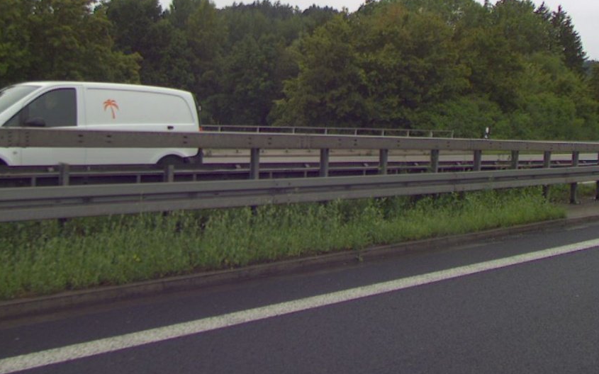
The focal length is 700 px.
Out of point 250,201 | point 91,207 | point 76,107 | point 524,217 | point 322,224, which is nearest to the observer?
point 91,207

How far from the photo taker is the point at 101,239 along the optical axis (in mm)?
7179

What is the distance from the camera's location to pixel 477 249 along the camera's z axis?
9.64 meters

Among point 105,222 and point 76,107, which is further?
point 76,107

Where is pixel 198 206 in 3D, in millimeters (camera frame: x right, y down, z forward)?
(-1154, 209, 7957)

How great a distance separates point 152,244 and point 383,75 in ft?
121

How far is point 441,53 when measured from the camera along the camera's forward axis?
4488cm

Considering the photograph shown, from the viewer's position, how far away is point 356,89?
42784mm

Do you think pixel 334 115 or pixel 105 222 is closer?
pixel 105 222

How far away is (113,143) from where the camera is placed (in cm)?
734

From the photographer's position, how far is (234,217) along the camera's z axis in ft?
27.5

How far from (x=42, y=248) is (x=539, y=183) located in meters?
9.96

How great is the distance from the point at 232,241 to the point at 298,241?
0.97 metres

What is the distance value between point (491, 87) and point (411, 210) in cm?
4137

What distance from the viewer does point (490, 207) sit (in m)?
11.8

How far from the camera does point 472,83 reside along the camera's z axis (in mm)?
49678

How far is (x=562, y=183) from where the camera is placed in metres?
17.0

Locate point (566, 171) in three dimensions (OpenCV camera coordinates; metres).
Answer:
(5.26, -0.32, 14.48)

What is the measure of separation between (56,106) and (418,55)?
1422 inches

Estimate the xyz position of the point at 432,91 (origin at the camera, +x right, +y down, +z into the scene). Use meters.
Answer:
(8.03, -5.65, 43.63)

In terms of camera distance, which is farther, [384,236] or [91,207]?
[384,236]

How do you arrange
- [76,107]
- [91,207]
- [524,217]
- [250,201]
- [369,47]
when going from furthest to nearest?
[369,47]
[524,217]
[76,107]
[250,201]
[91,207]

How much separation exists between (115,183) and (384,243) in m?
3.92
